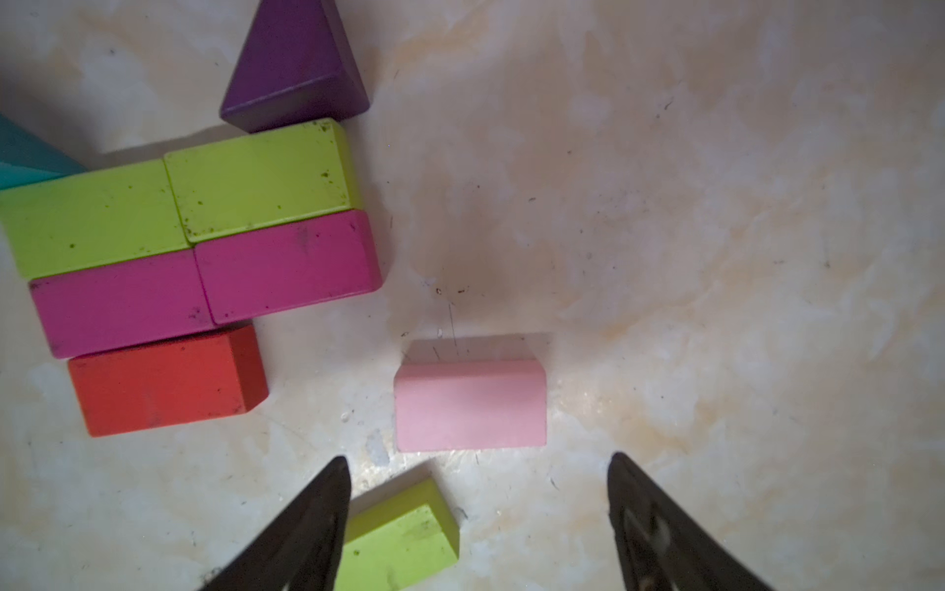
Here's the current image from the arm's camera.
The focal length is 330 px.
Q1. Looking from the gripper camera, is the skewed magenta brick at (310,261) or the lime brick at (273,177) the one closer to the fingertips? Format: JSON
A1. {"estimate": "skewed magenta brick"}

Q2. The red-orange brick at (192,378) vs. the pink brick at (477,405): which is farther from the gripper fingertips? Format: JSON
A2. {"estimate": "red-orange brick"}

